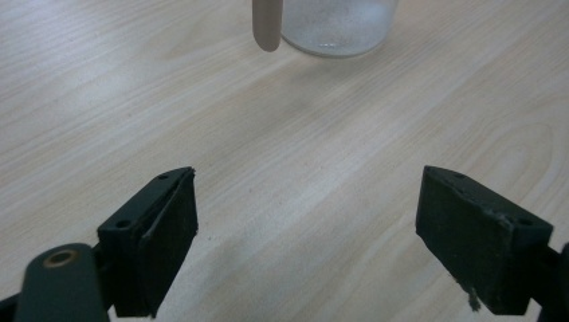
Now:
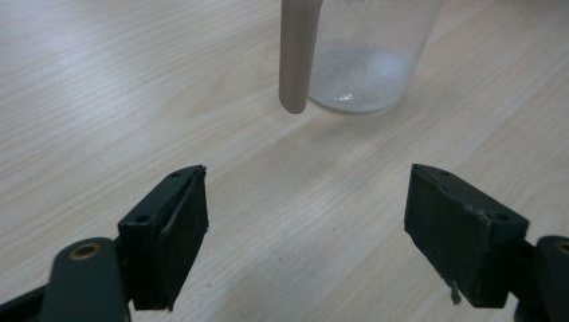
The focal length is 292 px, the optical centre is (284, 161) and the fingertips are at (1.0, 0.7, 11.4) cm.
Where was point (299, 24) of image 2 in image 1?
out of view
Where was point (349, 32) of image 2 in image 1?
out of view
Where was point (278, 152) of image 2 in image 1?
[254, 92]
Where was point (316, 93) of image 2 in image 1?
[294, 36]
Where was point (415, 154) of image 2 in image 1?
[391, 96]
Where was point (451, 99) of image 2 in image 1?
[432, 46]
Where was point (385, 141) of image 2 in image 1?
[363, 84]
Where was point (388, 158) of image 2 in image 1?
[364, 100]
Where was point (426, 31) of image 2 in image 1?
out of view
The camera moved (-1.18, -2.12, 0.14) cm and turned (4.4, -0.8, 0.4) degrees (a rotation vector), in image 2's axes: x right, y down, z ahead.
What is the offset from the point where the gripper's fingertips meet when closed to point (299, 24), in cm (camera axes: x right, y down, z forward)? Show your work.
Match in image 1: out of view, so can't triangulate
Depth by eye ~ 12.4 cm
Right of the camera = (x - centre x) * depth / focal length = (299 - 284) * 12.4 / 292 = 0.6 cm
Down from the camera = (y - centre y) * depth / focal length = (24 - 161) * 12.4 / 292 = -5.8 cm
From the fingertips = (right, down, depth) - fingertips = (0.6, -5.8, 12.4) - (1.0, 0.7, 11.4) = (-0.4, -6.5, 1.0) cm
Is that point where the fingertips would close? no
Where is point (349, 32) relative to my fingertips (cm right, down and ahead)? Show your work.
Match in image 1: out of view, so can't triangulate
Depth by eye ~ 15.1 cm
Right of the camera = (x - centre x) * depth / focal length = (349 - 284) * 15.1 / 292 = 3.4 cm
Down from the camera = (y - centre y) * depth / focal length = (32 - 161) * 15.1 / 292 = -6.7 cm
From the fingertips = (right, down, depth) - fingertips = (3.4, -6.7, 15.1) - (1.0, 0.7, 11.4) = (2.4, -7.4, 3.7) cm
Is that point where the fingertips would close? no
